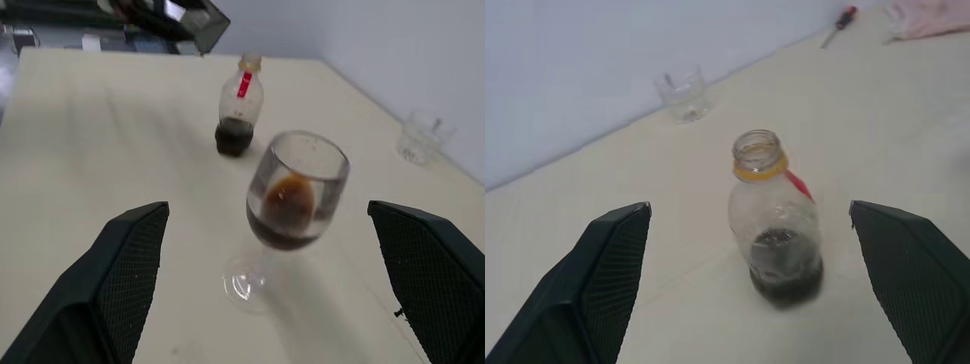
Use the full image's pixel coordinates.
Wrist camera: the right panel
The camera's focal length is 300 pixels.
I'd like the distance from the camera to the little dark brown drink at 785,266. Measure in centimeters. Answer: The little dark brown drink at 785,266 sits about 21.6 cm away.
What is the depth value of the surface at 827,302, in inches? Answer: 9.7 in from the camera.
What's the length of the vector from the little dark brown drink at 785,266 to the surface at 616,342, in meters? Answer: Straight line: 0.162 m.
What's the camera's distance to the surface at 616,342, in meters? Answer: 0.072 m or so.
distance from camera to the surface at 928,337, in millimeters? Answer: It's about 66 mm away.
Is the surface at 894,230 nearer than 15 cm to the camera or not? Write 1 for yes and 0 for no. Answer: 1
